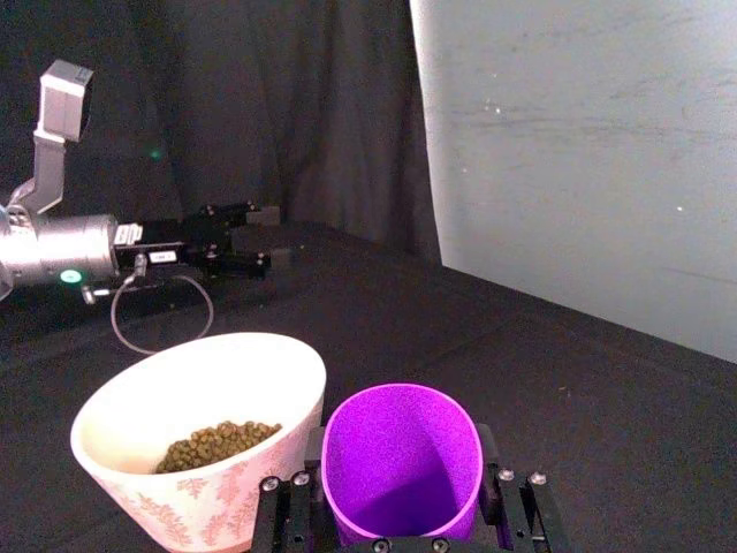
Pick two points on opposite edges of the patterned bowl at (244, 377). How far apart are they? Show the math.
True span ≈ 12.8 cm
Opposite edges: (135, 521), (263, 333)
Span in pixels = √((263 - 135)² + (521 - 333)²) = 227 px
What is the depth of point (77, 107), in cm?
30.6
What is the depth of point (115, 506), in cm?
27.3
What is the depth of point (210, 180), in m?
0.843
